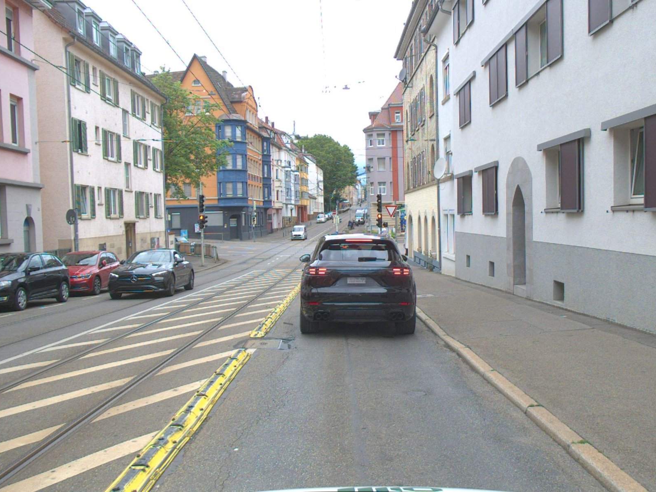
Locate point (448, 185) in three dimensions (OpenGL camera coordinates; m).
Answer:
(4.89, 2.31, -26.59)

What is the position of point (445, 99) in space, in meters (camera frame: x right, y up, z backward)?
(4.91, 5.79, -27.32)

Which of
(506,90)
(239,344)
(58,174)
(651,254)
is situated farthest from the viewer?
(58,174)

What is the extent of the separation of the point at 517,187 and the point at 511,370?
909cm

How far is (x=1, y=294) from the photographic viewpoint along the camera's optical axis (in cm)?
1668

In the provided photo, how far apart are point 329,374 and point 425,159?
2641 cm

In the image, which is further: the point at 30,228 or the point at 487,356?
the point at 30,228

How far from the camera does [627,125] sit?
9.68m

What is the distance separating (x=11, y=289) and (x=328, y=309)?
33.7 ft

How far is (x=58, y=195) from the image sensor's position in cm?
3035

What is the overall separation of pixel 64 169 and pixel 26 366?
23.1 m

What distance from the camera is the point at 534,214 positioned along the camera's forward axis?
1468 cm

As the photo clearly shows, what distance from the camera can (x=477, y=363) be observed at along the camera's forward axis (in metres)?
8.33

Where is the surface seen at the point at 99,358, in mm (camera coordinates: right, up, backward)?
(-3256, -1529, -9605)

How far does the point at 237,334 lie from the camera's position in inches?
461

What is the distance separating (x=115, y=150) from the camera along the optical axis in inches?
1451

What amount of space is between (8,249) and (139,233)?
1595cm

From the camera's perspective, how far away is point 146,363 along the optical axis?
9.10m

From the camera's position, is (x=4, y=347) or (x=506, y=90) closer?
(x=4, y=347)

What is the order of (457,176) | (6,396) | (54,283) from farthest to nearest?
(457,176)
(54,283)
(6,396)

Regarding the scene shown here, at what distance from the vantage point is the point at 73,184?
101 ft

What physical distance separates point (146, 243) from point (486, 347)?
34987 mm

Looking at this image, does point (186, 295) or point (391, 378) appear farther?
point (186, 295)
